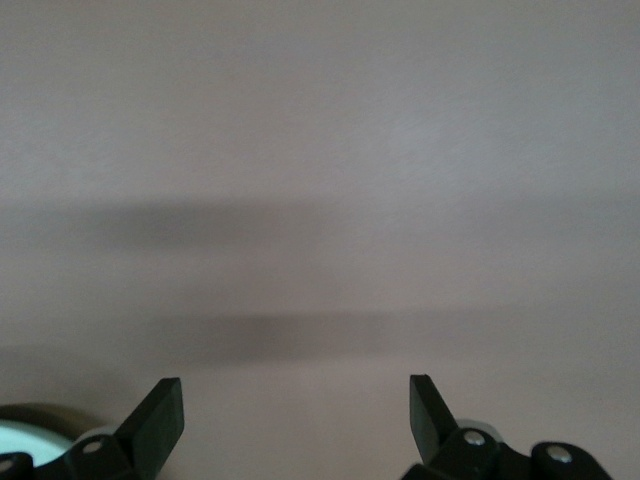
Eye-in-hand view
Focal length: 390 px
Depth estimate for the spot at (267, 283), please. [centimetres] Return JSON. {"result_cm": 25.8}
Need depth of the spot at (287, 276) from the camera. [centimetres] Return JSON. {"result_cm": 25.7}
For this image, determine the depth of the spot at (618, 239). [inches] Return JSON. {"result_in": 10.3}
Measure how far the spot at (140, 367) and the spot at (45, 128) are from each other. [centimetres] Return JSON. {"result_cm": 16.6}
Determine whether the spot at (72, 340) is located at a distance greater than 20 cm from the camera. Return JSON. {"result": true}
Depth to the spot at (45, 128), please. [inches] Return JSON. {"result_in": 9.4}
